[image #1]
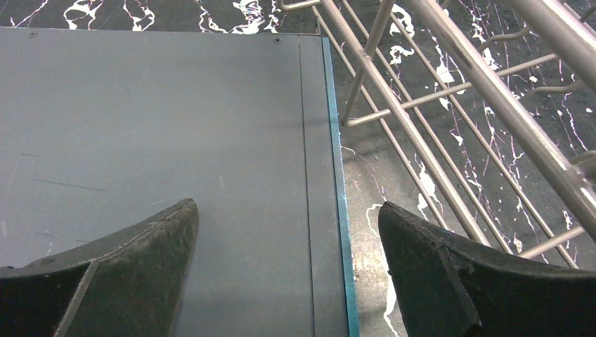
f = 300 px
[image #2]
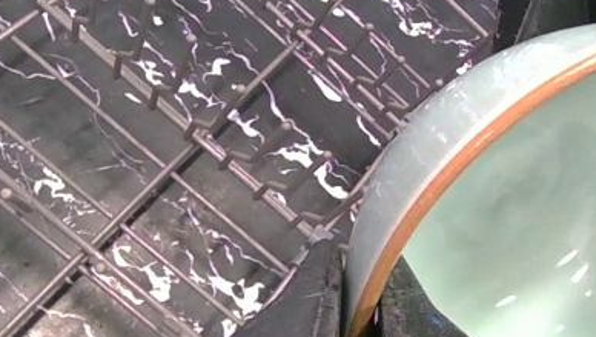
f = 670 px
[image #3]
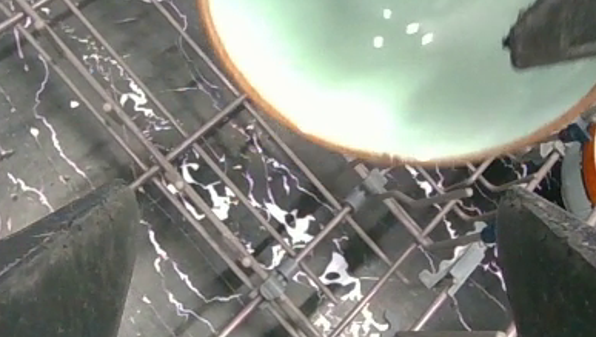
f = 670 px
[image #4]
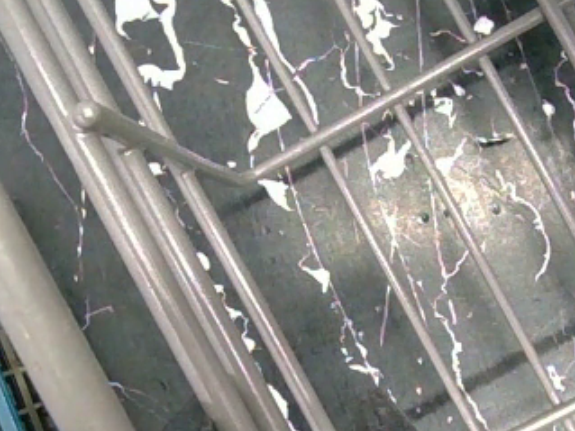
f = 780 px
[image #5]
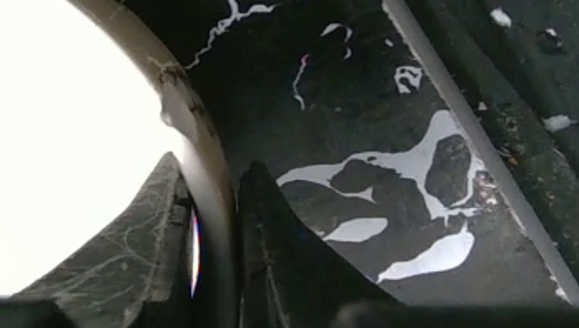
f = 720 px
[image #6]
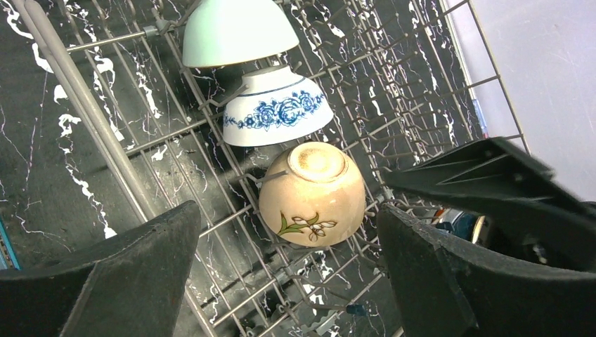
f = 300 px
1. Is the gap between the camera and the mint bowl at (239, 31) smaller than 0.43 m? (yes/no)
yes
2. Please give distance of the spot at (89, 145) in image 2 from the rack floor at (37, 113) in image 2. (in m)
approximately 0.033 m
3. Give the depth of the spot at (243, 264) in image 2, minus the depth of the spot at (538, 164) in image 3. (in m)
-0.088 m
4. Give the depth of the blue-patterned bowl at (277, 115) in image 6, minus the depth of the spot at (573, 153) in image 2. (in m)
0.121 m
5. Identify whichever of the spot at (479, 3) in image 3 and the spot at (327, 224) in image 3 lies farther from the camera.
the spot at (327, 224) in image 3
